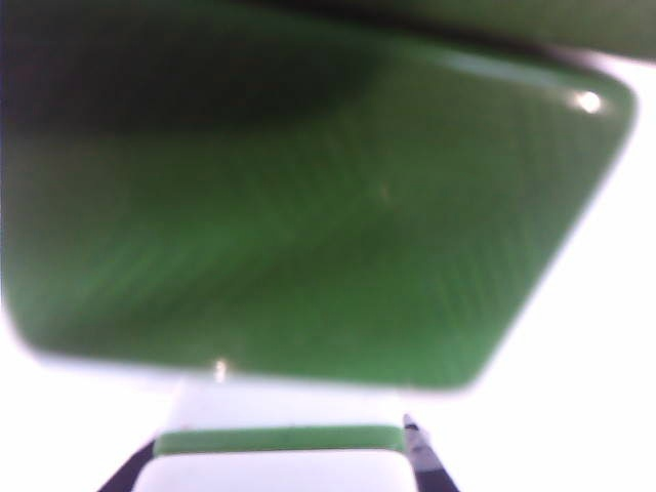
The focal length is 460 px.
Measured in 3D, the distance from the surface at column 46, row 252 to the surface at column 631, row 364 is 13.5 centimeters.
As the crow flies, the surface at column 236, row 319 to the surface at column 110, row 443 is 5.8 centimeters.
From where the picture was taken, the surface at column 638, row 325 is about 10.8 centimeters away.
